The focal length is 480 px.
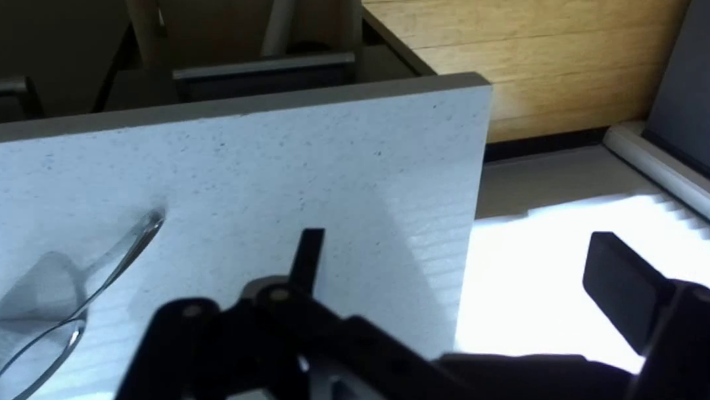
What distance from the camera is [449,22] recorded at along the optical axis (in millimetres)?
1361

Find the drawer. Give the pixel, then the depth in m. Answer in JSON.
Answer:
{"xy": [352, 6], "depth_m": 0.592}

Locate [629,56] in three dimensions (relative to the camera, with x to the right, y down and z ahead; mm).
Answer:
(911, -478, 1584)

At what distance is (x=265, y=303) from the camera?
112 millimetres

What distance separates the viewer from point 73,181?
396 mm

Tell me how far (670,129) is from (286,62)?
1628 mm

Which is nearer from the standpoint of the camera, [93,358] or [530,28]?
[93,358]

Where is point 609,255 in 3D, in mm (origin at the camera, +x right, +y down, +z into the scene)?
(77, 17, 145)

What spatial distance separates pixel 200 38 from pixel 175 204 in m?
0.30

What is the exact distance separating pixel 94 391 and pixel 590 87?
1642 millimetres

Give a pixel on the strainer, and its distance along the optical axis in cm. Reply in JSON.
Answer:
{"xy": [31, 358], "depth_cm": 47.3}

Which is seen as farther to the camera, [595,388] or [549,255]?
[549,255]

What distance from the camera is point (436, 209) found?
52.0 cm

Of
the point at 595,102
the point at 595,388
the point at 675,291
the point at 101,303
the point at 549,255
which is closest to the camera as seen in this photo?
the point at 595,388

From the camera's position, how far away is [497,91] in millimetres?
1537

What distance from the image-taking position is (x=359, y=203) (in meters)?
0.49

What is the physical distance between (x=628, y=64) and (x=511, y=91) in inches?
16.93

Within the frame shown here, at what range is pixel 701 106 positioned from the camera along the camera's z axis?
149.7 cm

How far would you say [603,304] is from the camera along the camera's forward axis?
0.15m
